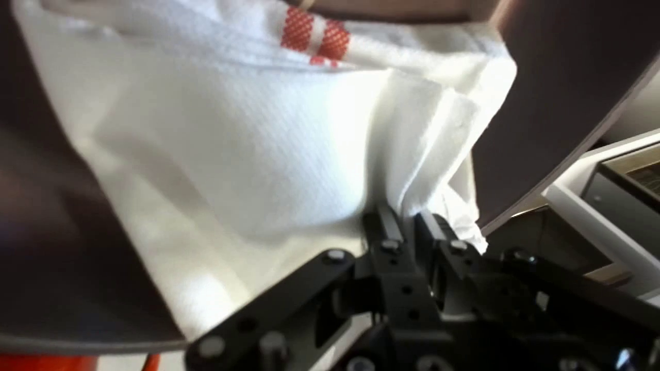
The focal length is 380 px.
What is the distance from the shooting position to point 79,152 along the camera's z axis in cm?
14.1

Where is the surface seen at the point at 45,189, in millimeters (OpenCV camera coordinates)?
(-113, 1, 150)

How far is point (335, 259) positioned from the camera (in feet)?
0.385

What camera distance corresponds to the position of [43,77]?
126 mm

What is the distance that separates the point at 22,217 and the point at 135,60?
8.3cm

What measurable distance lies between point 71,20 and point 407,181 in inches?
5.03

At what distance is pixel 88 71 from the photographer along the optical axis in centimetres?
12.8

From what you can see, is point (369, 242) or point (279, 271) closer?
point (369, 242)

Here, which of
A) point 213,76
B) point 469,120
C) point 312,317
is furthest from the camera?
point 469,120

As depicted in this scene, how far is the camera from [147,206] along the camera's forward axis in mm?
154

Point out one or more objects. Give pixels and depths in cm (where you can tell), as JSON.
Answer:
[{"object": "dark pan", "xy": [547, 98]}, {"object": "white towel", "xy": [258, 144], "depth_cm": 13.7}]

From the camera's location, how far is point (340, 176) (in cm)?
14.8

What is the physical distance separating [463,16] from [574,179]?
1042 millimetres

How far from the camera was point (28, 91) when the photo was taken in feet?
0.425

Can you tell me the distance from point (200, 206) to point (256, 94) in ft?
0.184

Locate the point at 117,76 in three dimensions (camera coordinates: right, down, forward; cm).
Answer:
(-7.3, -3.8, 13.0)

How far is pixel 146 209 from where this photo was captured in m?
0.154

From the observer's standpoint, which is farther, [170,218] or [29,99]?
[170,218]
